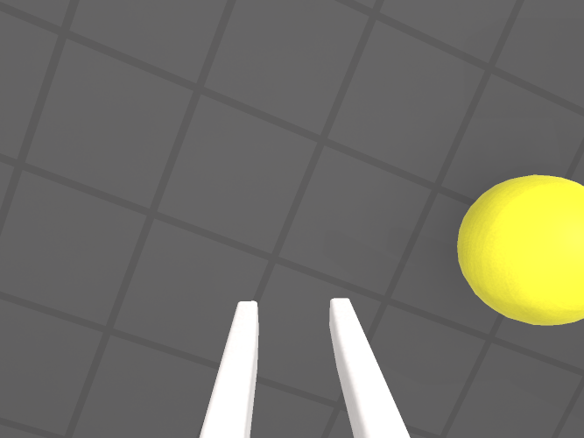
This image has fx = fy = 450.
Q: How far ahead along the tool axis is the ball from the TCP?
(A) 25 millimetres
(B) 14 millimetres
(C) 4 millimetres
(D) 7 millimetres
A: (A) 25 millimetres
Q: How far ahead along the tool axis is the spot at column 174, row 201 from the TCP?
(A) 69 millimetres
(B) 148 millimetres
A: (A) 69 millimetres
Q: How far ahead along the tool axis is the spot at column 310, row 392 from the TCP?
(A) 26 millimetres
(B) 47 millimetres
A: (B) 47 millimetres
Q: As the gripper's camera sees it, which way, up or down, to aim at the spot at column 310, row 392?
(A) down
(B) up
A: (A) down
Q: hmm, the ball... left of my hand or right?
(A) right
(B) left
A: (A) right
